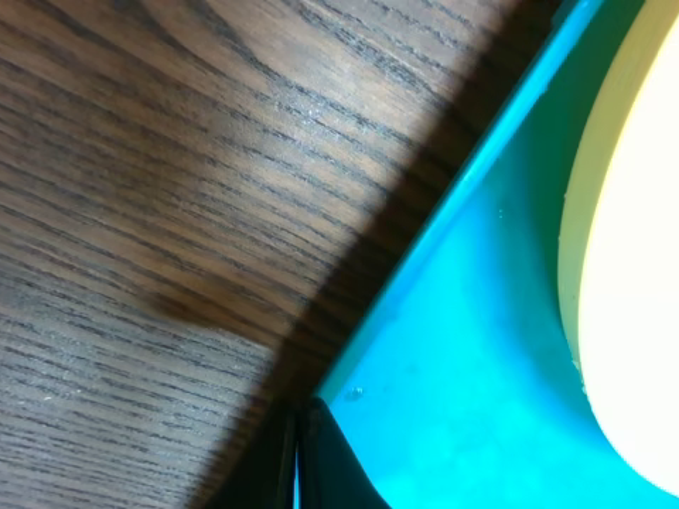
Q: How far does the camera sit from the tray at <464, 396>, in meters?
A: 0.122
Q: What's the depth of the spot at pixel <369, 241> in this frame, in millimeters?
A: 107
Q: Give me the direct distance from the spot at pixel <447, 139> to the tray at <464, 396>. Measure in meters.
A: 0.065
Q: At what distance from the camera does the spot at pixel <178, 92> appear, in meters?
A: 0.087
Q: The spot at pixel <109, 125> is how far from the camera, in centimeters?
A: 8.5
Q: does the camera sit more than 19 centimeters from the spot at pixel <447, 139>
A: No
